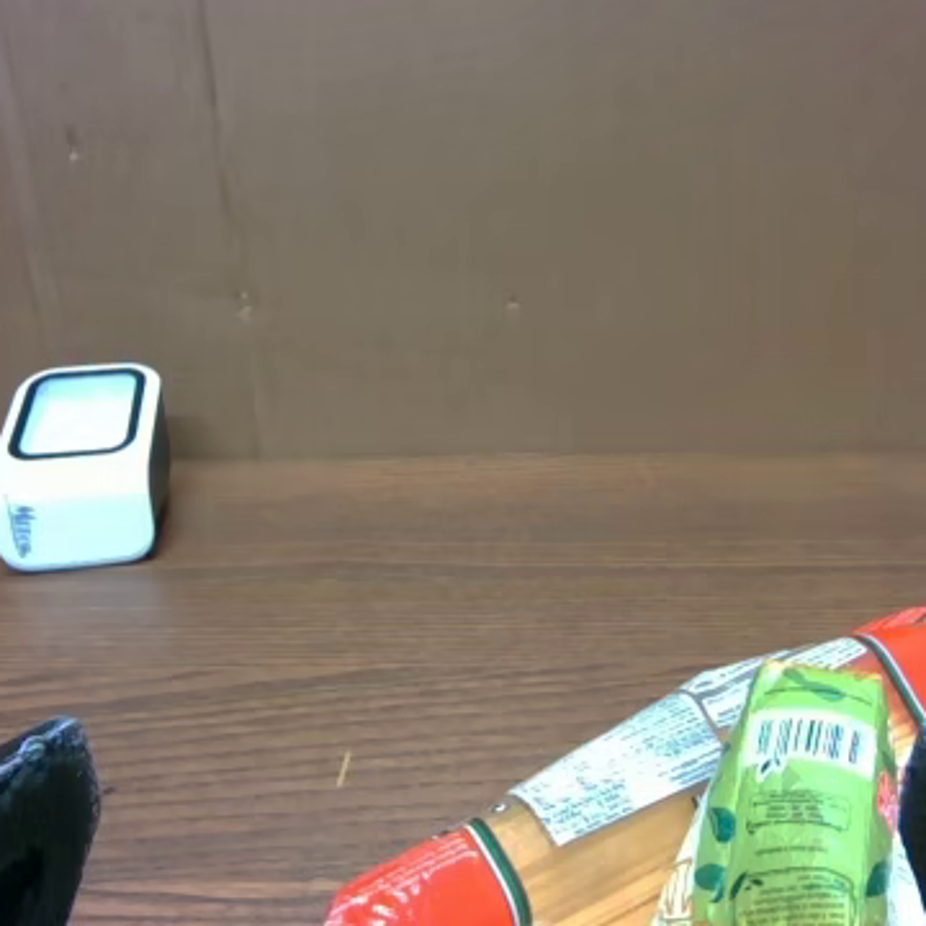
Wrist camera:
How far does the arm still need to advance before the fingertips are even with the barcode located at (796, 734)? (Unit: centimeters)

Estimated 11.4 centimeters.

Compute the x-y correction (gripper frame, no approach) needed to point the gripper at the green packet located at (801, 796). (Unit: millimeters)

Move 81 millimeters right and 102 millimeters down.

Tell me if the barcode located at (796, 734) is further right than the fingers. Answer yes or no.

yes

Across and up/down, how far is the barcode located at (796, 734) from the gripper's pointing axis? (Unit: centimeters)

Move the gripper 8.6 centimeters right and 10.0 centimeters down.

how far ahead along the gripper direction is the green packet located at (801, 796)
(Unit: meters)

0.092 meters more.

